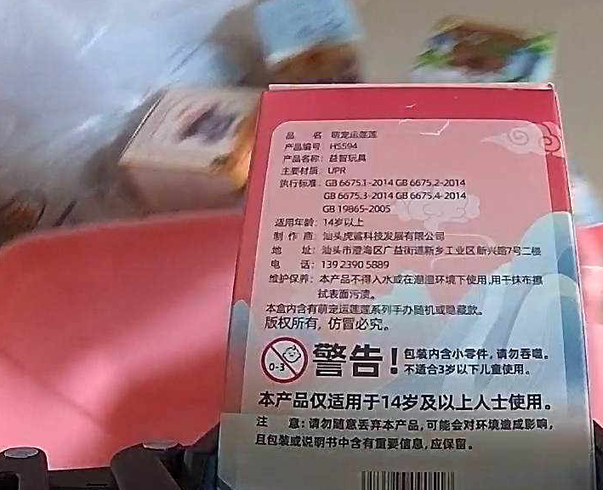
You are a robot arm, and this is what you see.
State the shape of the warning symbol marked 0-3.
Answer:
A circle with a slash
From the camera's point of view, which is nearer: the surface at [33, 113] or the surface at [368, 134]? Reply in plain English.
Answer:
It's the surface at [368, 134].
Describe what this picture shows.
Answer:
A pink and blue box printed with Chinese text is held up close to the camera in front of a pink plastic surface, with several blurry packages and some clear plastic behind it.
What is the distance between the red-and-blue toy box at pixel [409, 282] and the surface at [368, 134], measured point to point? Give it in inches. Reply in plain English.
Answer:
Roughly 1.3 in in a straight line.
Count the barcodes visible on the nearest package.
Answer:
There is one barcode, partly cut off at the bottom of the picture.
